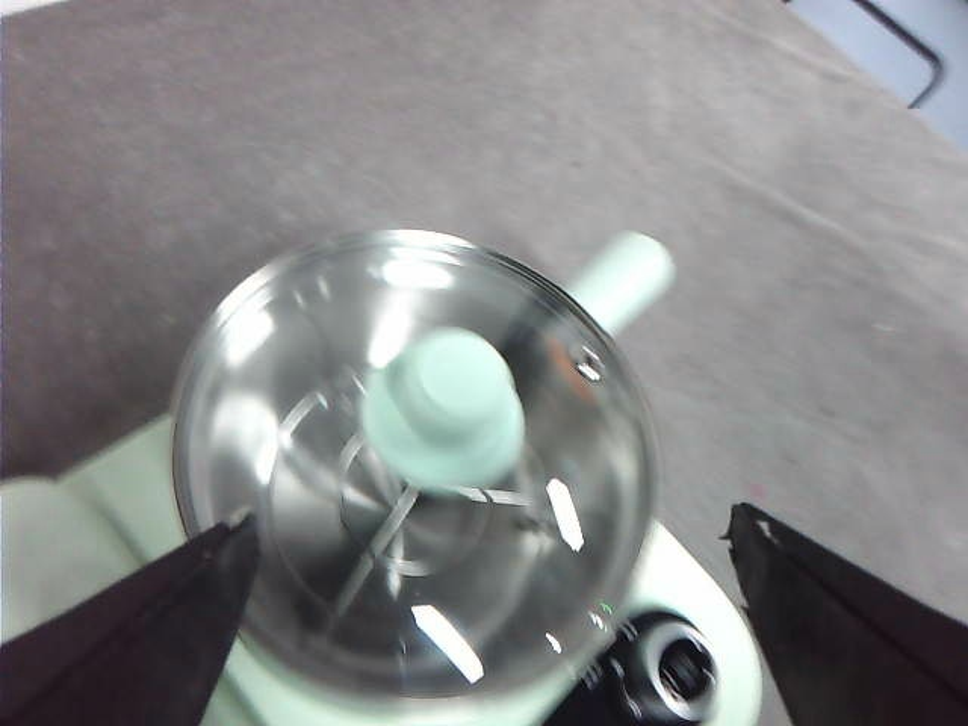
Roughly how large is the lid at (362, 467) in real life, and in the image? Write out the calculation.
True size ≈ 15.3 cm
Edges: (176, 478), (653, 452)
Size in the image = √((653 - 176)² + (478 - 452)²) = 478 px
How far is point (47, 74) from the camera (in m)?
0.422
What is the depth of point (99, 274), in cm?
37.2
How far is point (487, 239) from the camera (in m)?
0.453
